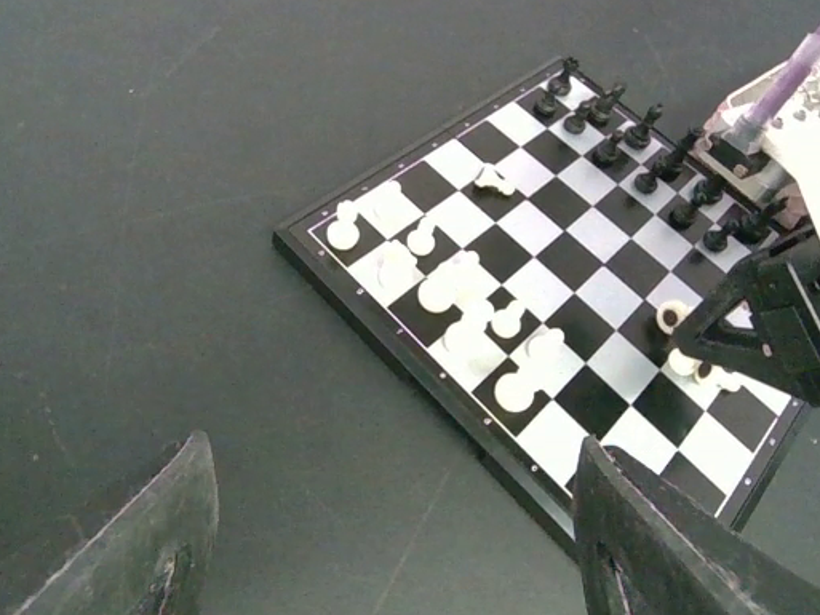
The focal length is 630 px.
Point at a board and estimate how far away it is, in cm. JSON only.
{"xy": [585, 248], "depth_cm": 38.6}
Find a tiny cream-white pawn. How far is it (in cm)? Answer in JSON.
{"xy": [344, 234], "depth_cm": 35.2}
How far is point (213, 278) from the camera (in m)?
0.346
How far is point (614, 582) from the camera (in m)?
0.081
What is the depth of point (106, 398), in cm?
30.1
